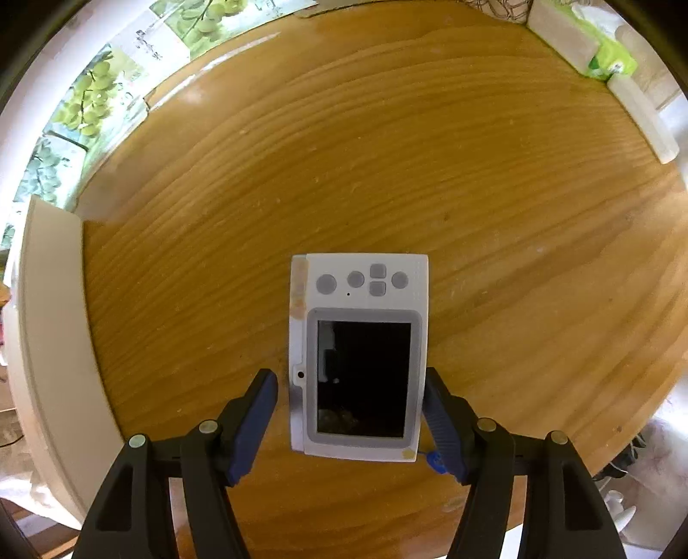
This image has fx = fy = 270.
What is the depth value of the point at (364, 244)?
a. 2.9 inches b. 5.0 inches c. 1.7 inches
b
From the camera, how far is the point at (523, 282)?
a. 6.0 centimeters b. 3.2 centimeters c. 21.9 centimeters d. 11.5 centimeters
d
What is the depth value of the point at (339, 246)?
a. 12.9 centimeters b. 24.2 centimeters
a
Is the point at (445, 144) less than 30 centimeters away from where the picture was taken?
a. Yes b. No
a
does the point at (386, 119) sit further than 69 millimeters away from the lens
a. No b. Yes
b
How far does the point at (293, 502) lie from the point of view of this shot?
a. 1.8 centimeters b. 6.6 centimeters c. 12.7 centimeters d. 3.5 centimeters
c
